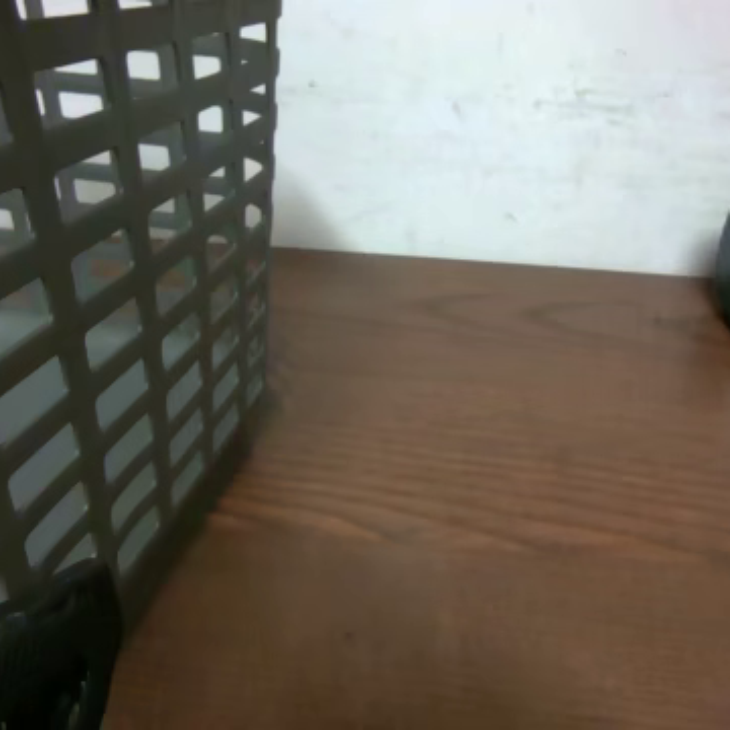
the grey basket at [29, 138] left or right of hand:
Left.
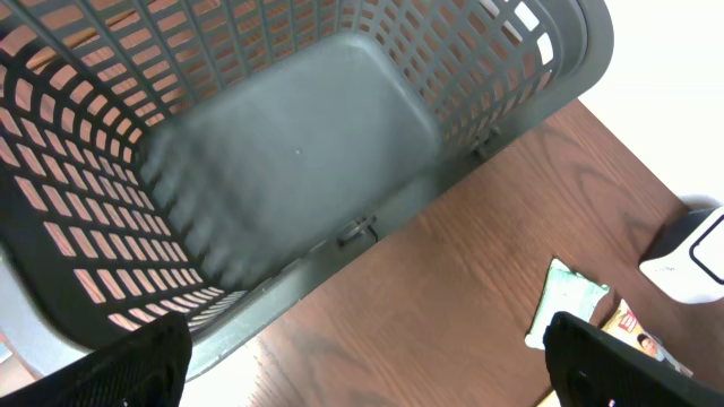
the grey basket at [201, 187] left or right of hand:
Left.
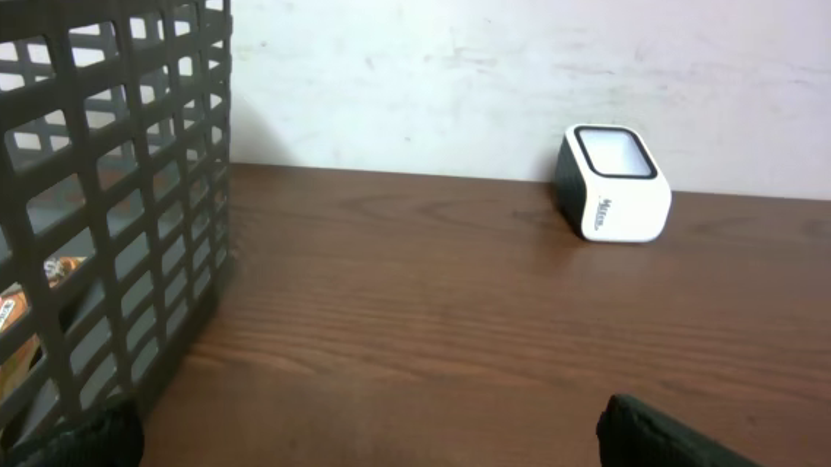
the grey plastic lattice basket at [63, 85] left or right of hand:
Left.
